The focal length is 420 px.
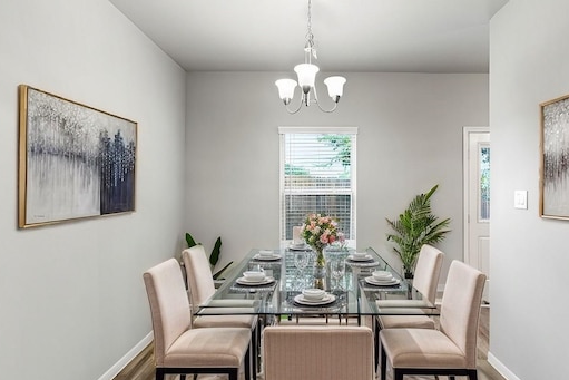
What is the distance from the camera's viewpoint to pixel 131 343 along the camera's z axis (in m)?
3.45

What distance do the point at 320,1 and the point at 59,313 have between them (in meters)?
2.62

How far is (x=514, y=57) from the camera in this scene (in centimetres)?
287

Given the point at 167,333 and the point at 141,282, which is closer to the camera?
the point at 167,333

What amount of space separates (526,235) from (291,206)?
2.70 metres

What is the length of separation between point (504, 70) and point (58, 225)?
317 centimetres

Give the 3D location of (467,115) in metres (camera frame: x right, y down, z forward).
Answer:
(2.16, -0.88, 4.83)

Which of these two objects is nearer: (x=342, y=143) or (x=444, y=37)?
(x=444, y=37)

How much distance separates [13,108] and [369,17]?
8.15 feet

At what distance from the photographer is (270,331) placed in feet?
4.91

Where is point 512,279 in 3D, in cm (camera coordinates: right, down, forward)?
(162, 63, 288)

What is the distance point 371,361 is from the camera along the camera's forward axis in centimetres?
151

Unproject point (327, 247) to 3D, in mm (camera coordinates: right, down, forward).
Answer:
(403, 534, 3811)

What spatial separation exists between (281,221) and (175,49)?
7.06 feet

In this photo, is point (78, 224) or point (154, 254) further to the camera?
point (154, 254)

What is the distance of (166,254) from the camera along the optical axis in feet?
14.0

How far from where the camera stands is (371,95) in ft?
15.9

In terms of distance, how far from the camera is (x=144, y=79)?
368 cm

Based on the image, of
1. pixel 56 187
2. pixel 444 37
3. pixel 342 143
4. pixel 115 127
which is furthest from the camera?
pixel 342 143

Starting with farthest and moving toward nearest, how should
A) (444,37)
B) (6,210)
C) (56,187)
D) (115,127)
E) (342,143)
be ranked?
(342,143) → (444,37) → (115,127) → (56,187) → (6,210)

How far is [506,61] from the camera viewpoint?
2998 mm

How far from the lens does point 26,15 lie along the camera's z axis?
2190 mm

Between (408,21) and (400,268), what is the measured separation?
277 cm
